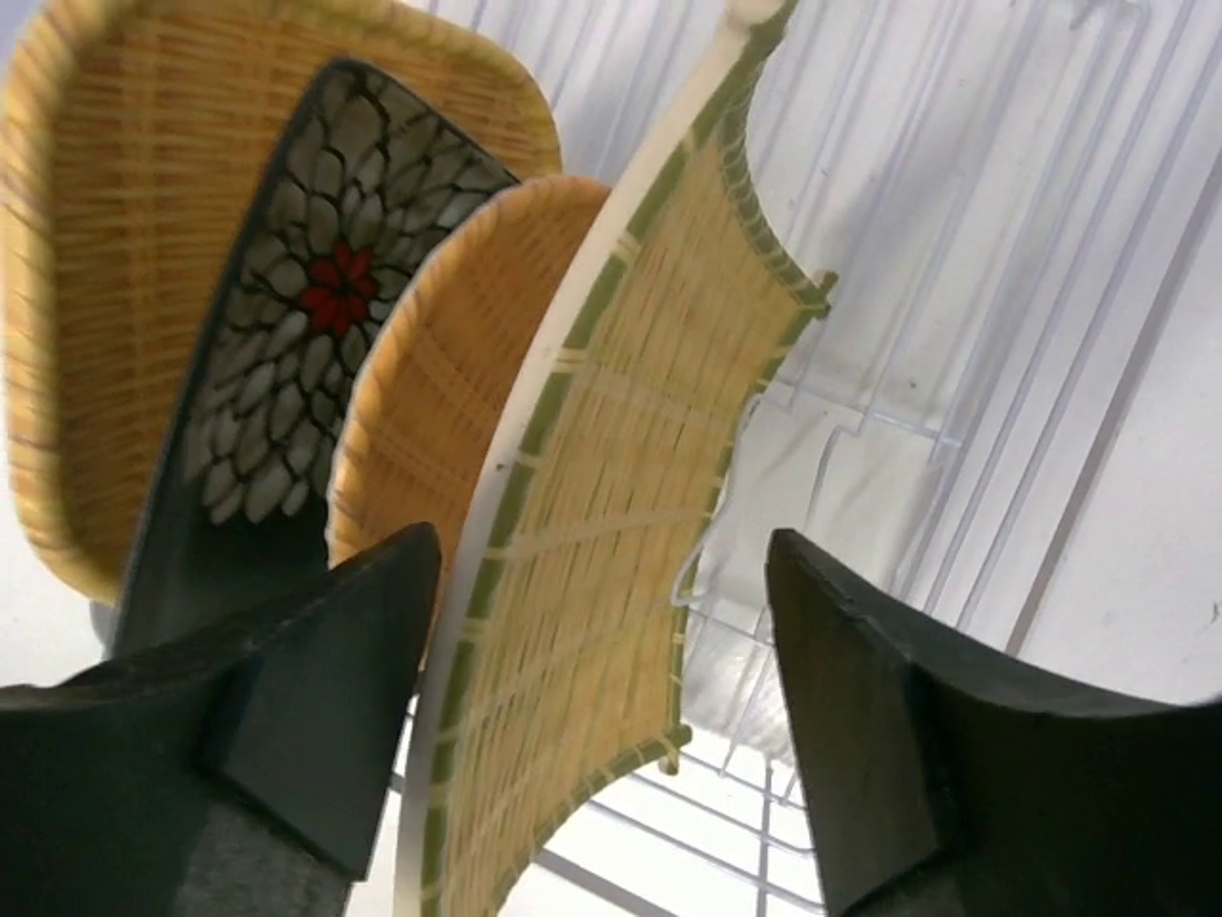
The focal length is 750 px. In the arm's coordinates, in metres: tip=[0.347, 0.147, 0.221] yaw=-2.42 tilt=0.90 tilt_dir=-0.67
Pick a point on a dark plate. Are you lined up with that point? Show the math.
Dark plate: at (287, 383)
Spot straight below the gripper: (717, 497)
Error right in the picture ≈ -0.101 m
Error up in the picture ≈ 0.038 m
Picture right, in the arm's axes = (cos(yaw), sin(yaw)) = (cos(-2.42), sin(-2.42)) = (-0.751, -0.661)
Picture up, in the arm's axes = (-sin(yaw), cos(yaw)) = (0.661, -0.751)
Move = error right × picture right + error up × picture up = -0.101 × (-0.751, -0.661) + 0.038 × (0.661, -0.751) = (0.101, 0.038) m
Target = tip + move = (0.347, 0.147) + (0.101, 0.038) = (0.448, 0.185) m
Distance to move = √(0.101² + 0.038²) = 0.108 m
Lined up (within 0.02 m)? 0.108 ≥ 0.02, so no
